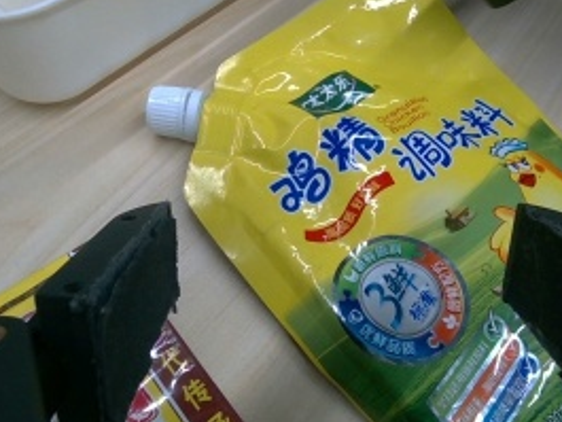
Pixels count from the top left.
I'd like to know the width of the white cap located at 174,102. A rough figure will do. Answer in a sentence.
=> That'd be about 2 cm.
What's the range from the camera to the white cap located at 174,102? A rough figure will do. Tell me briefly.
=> Approximately 18 cm.
